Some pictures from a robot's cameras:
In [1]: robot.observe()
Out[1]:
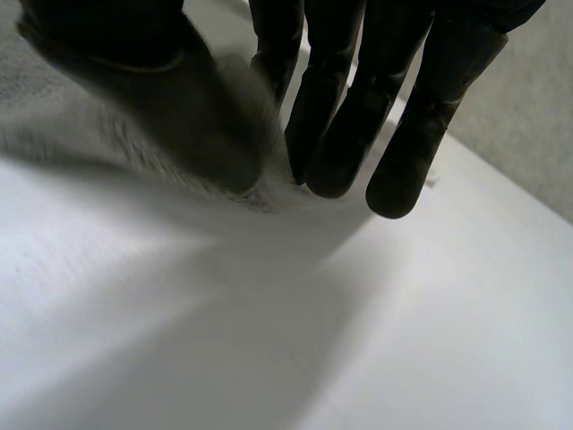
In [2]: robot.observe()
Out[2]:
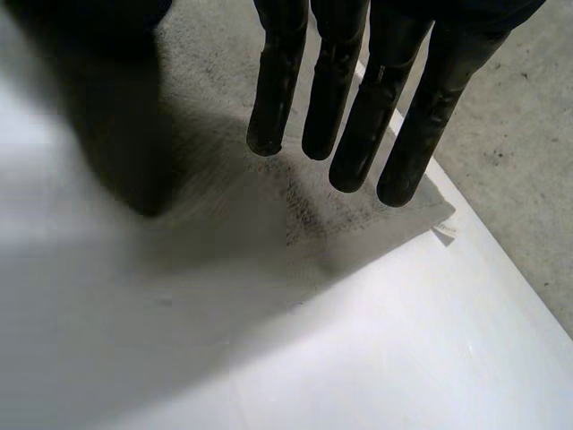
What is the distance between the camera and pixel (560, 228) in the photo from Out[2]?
0.481 meters

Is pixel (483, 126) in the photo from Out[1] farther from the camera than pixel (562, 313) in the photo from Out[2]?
Yes

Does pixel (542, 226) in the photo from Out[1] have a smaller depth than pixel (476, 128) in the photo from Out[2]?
Yes

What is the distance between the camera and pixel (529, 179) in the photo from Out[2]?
0.502 meters

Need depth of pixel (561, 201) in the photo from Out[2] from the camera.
0.479 meters

